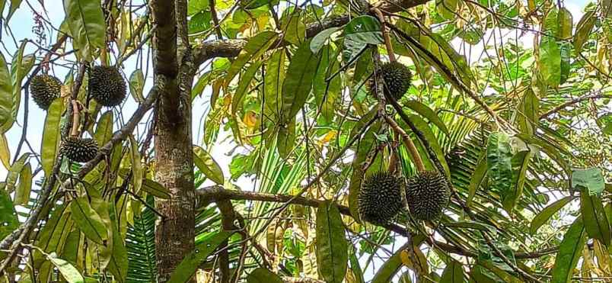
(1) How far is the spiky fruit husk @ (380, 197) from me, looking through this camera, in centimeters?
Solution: Looks like 234.7 centimeters.
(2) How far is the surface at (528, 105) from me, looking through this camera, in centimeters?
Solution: Looks like 297.7 centimeters.
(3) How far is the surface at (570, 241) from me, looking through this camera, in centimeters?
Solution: Looks like 238.1 centimeters.
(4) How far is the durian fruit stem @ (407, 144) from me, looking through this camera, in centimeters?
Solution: Looks like 232.7 centimeters.
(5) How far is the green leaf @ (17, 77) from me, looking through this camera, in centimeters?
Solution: Looks like 234.2 centimeters.
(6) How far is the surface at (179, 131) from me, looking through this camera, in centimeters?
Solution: Looks like 286.6 centimeters.
